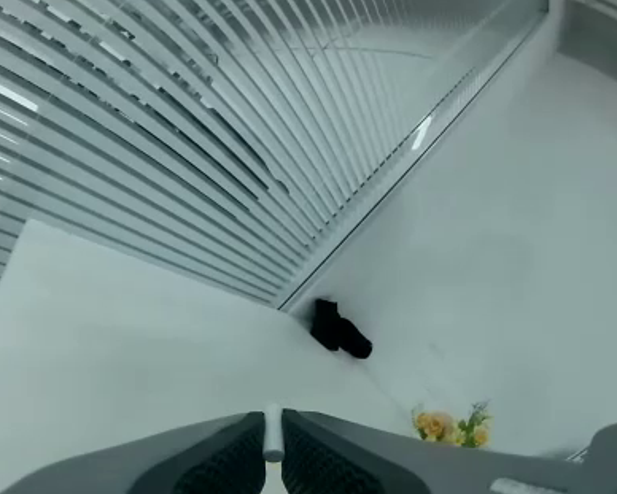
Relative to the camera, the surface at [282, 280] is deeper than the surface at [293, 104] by 0.22 m.
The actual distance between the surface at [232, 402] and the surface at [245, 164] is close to 0.30 m.
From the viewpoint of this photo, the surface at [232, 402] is 0.19 m away.
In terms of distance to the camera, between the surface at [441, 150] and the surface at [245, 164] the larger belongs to the surface at [441, 150].
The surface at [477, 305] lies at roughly 0.64 m from the camera.
